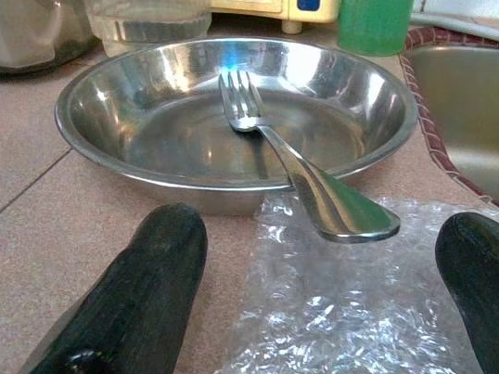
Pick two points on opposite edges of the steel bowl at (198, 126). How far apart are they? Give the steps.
Actual span ≈ 14.6 cm
Opposite edges: (57, 126), (414, 126)
Span in the image = 414 − 57 = 357 px
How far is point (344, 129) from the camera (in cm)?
21.2
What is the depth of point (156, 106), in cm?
21.4
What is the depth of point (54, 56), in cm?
24.1
